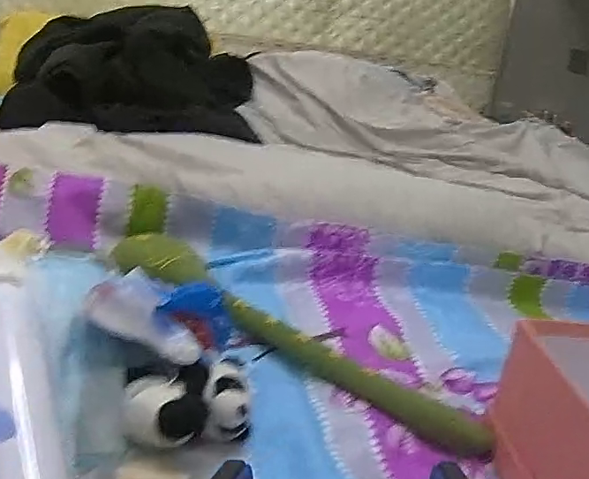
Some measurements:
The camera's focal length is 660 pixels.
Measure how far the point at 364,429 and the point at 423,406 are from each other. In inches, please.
It's about 2.2 inches.

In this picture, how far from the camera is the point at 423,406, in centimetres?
Roughly 55.9 centimetres.

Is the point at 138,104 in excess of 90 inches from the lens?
No.

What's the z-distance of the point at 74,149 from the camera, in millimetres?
847 millimetres, roughly.

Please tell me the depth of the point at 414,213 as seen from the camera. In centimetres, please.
Looks like 88.3 centimetres.

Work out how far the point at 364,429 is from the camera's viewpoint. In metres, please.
0.549 metres.

